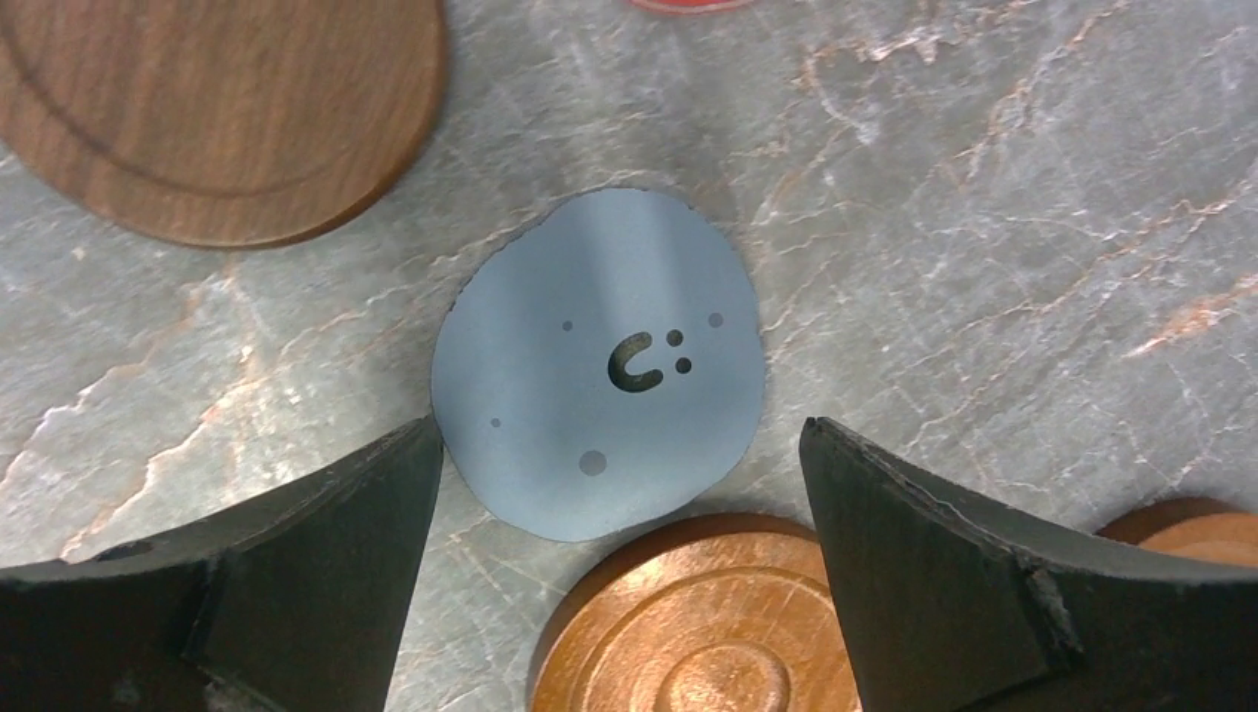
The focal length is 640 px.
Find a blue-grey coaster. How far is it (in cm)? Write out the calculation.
Location: (600, 356)
Endpoints: (462, 473), (743, 267)
Apparent size = √((743 − 462)² + (473 − 267)²) = 348 px
Real size ≈ 8.6 cm
Depth = focal length × real size / apparent size = 640 × 8.6 / 348 = 15.8 cm
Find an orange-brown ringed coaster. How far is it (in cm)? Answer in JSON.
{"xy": [692, 629], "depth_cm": 17.2}
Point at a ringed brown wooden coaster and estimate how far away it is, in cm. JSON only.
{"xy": [224, 119], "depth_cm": 12.7}
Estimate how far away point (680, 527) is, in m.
0.17
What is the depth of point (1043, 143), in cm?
17.1
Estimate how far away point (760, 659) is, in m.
0.18
